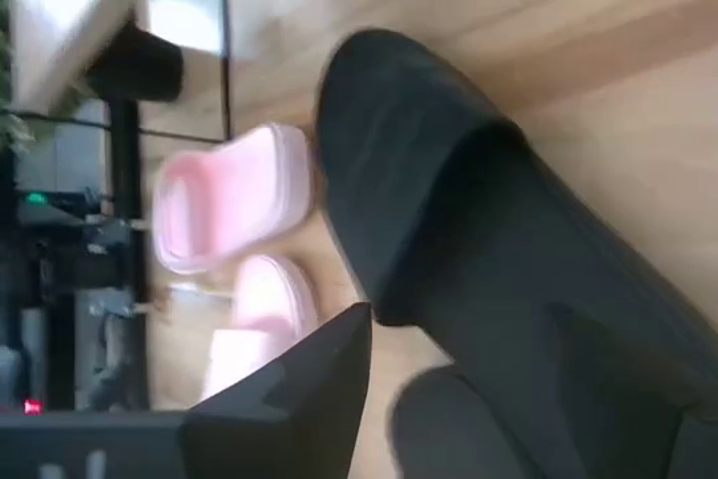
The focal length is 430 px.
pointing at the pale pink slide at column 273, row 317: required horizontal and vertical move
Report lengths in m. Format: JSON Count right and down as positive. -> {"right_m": -0.118, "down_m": 0.104}
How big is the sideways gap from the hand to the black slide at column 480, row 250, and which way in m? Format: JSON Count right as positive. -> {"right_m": 0.015}
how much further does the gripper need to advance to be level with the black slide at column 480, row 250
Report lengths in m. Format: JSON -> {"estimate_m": 0.079}
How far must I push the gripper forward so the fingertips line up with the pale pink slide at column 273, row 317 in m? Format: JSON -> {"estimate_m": 0.176}
